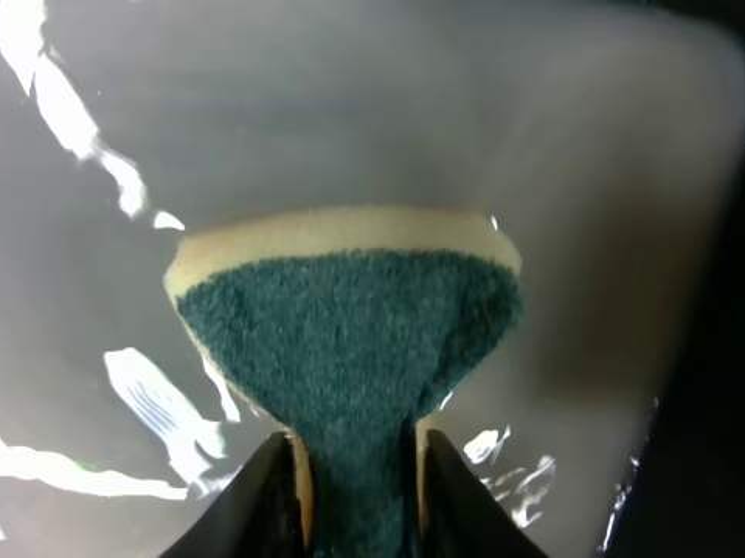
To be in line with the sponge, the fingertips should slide 5 mm left.
